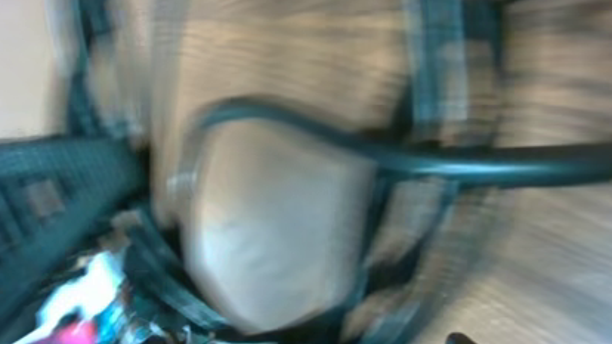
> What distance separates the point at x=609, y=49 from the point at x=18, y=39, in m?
Approximately 0.777 m.
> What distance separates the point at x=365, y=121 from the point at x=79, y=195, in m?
Approximately 0.112 m.
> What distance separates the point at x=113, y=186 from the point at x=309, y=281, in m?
Approximately 0.177 m.
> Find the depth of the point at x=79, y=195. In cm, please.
Approximately 13.0 cm.
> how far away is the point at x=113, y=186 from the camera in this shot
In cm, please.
Approximately 13.2 cm.
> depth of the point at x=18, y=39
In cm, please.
Approximately 69.6 cm.
